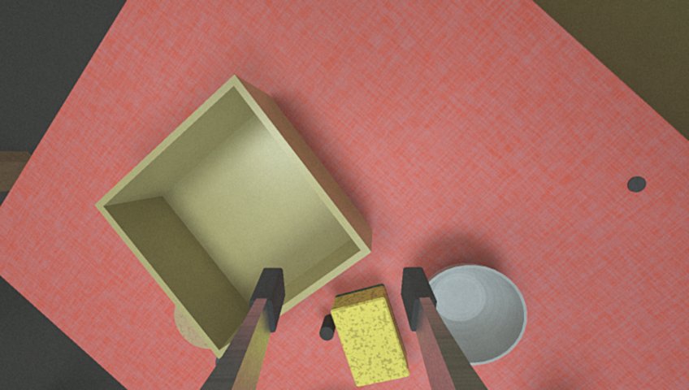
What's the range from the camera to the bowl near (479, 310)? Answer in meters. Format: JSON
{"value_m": 0.349}
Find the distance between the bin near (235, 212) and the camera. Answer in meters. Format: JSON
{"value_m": 0.371}
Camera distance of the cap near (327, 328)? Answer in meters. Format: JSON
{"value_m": 0.349}
